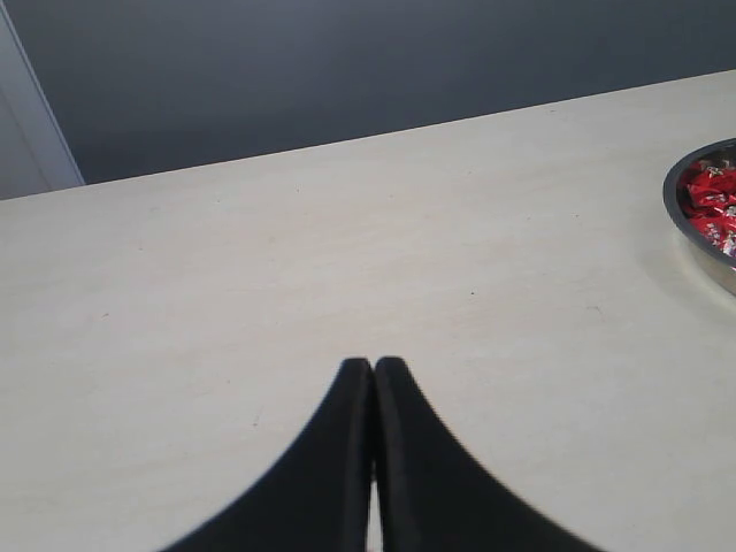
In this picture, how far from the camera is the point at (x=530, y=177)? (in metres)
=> About 0.568 m.
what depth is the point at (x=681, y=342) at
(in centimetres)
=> About 36.6 cm.
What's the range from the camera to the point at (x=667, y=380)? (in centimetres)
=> About 34.3 cm.
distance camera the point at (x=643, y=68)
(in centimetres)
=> About 93.9 cm.
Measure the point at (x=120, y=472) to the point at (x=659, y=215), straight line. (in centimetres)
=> About 45.3 cm.
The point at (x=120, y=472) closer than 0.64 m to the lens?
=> Yes.
